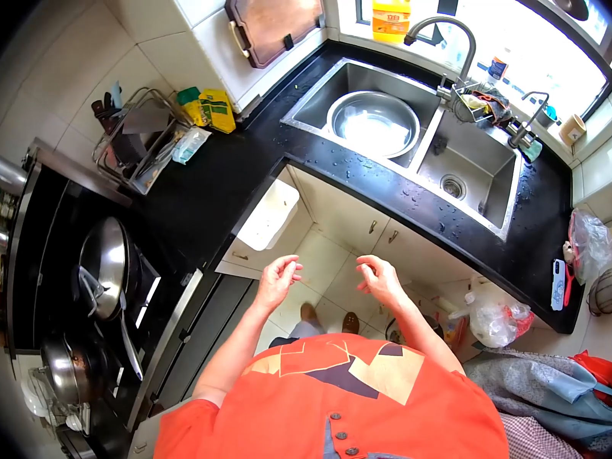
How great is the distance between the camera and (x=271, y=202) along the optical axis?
77.9 cm

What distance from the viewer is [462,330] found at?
1.064 metres

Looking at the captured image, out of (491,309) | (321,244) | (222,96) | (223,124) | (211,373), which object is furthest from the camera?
(321,244)

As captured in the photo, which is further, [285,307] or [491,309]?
[285,307]

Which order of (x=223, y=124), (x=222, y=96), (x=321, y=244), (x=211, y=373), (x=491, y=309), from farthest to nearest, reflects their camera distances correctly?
(x=321, y=244)
(x=223, y=124)
(x=222, y=96)
(x=491, y=309)
(x=211, y=373)

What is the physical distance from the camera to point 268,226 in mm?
790

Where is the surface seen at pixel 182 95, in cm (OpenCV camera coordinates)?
(-46.3, -50.1, 68.3)

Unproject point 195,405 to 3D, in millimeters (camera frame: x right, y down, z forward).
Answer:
(-149, 228, 219)

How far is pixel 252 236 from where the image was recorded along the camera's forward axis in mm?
770

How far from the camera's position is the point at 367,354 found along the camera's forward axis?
0.934 feet

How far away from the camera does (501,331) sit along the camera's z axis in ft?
1.422

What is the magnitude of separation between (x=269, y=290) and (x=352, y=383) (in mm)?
244

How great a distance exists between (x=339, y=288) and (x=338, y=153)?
828 millimetres

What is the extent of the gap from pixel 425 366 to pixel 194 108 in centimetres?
94.3

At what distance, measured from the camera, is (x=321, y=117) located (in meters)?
0.798

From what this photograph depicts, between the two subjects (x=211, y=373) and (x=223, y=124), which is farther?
(x=223, y=124)

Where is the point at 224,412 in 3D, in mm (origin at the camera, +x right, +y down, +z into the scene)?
(-97, 210, 200)

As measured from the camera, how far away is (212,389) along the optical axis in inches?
12.70

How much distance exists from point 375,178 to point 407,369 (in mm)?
473

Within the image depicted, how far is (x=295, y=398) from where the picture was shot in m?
0.228

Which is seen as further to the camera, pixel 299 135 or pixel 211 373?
pixel 299 135

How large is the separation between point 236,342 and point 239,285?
462 millimetres

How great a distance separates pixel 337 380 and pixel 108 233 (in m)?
0.694
